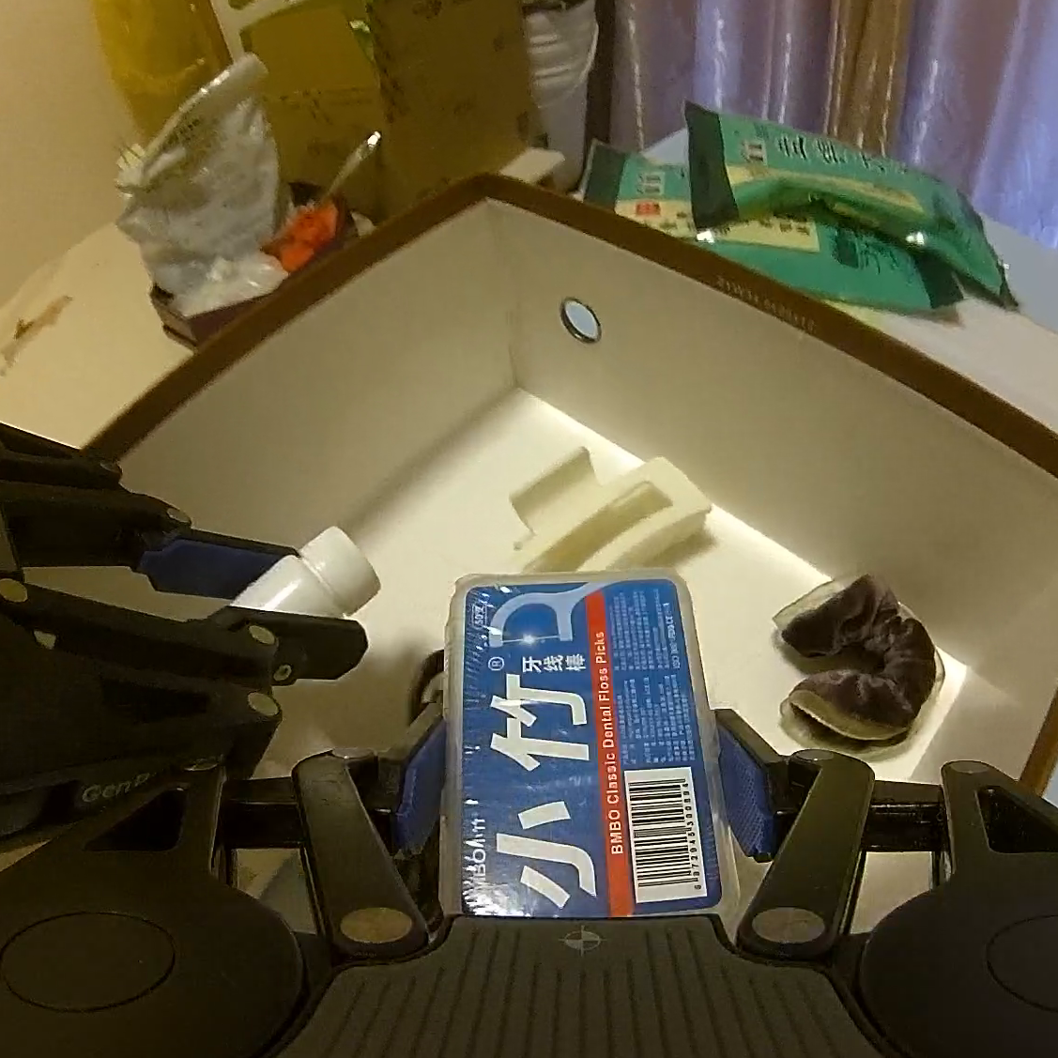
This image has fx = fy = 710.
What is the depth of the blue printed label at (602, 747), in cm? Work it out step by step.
Actual size: about 4.1 cm
Endpoints: (460, 753), (701, 744)
Apparent size = sqrt((701 - 460)^2 + (753 - 744)^2) = 241 px
Distance from the camera = focal length * actual size / apparent size = 710 * 4.1 / 241 = 12.1 cm
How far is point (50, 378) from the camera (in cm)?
86.0
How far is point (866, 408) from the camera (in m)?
0.194
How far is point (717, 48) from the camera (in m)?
1.126
